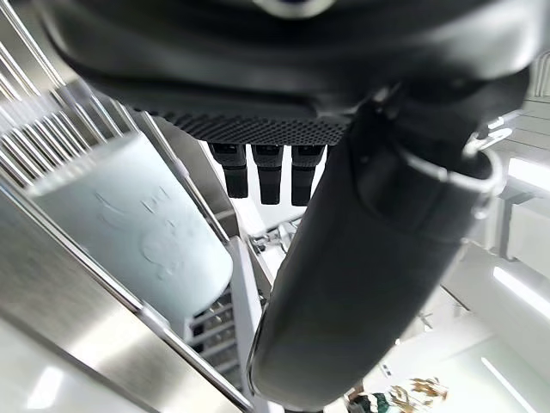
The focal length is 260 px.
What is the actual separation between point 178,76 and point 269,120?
27mm

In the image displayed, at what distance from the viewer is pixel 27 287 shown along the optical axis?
0.213ft

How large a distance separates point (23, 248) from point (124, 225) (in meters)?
0.090

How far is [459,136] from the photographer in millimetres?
46

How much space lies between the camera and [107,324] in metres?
0.086

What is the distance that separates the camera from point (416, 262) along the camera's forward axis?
0.049 meters

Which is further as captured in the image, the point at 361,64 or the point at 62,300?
the point at 62,300

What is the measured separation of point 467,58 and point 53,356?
0.109m

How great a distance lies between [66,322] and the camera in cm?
7.2

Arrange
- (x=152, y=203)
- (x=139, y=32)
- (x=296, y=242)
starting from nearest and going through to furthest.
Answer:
(x=139, y=32)
(x=296, y=242)
(x=152, y=203)

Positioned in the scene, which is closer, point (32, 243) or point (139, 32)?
point (139, 32)

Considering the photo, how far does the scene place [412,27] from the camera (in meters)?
0.037

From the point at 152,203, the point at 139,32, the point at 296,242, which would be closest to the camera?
the point at 139,32

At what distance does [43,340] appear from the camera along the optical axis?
6.3cm

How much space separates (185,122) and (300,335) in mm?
64

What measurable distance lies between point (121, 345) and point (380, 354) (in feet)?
0.274

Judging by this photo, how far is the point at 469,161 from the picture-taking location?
46mm

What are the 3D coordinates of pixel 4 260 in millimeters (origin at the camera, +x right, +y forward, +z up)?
(-70, 62, -10)

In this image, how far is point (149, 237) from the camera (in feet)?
0.544

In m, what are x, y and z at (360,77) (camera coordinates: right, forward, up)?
(0.012, 0.044, 0.024)

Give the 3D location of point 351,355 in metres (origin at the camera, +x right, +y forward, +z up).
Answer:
(0.015, 0.063, -0.034)

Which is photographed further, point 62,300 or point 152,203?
point 152,203

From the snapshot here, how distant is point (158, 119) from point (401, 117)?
1.346 ft
